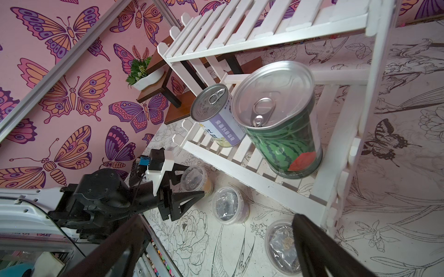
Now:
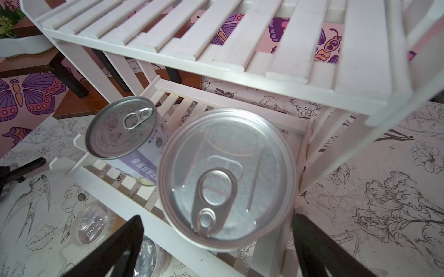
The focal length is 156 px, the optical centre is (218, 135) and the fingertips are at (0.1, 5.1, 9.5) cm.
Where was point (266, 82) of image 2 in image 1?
[287, 35]
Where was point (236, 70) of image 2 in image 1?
[268, 35]
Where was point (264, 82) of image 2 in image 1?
[286, 35]
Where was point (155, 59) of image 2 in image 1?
[224, 49]
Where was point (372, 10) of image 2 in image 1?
out of view
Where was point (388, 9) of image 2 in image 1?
out of view
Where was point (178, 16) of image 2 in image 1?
[234, 20]
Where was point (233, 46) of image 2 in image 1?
[266, 22]
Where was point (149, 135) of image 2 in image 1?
[224, 104]
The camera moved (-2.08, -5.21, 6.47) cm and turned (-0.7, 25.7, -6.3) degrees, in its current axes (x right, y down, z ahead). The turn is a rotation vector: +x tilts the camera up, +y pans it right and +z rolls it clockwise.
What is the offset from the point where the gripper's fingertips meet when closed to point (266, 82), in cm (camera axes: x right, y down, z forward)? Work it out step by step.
Same point in image 1: (287, 35)
Lens distortion: small
With the camera's turn undone = (287, 35) rotated by (0.7, -25.7, 6.3) degrees = (223, 46)
Disparity in x = 223 - 266 = -43 px
Pixels from centre = 223 - 218 = 5 px
Depth = (focal length · move right - pixels from centre · move ahead) / disparity = (156 · (-2.08) - 5 · 6.47) / (-43) = (-324.48 - 32.35) / (-43) = -356.83 / (-43) = 8.3 cm
Right of the camera ≈ 2.5 cm
Down from the camera ≈ -2.6 cm
From the fingertips = (right, down, depth) - fingertips = (2.5, -2.6, 8.3) - (0.1, 5.1, 9.5) = (2.4, -7.7, -1.2) cm
Between the fingers? no
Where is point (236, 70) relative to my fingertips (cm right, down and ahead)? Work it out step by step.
Same point in image 1: (268, 35)
Lens distortion: small, but non-square pixels can throw off triangulation
Depth ≈ 8.5 cm
Right of the camera ≈ 1.0 cm
Down from the camera ≈ -3.4 cm
From the fingertips = (right, down, depth) - fingertips = (1.0, -3.4, 8.5) - (0.1, 5.1, 9.5) = (0.9, -8.5, -1.0) cm
Between the fingers? no
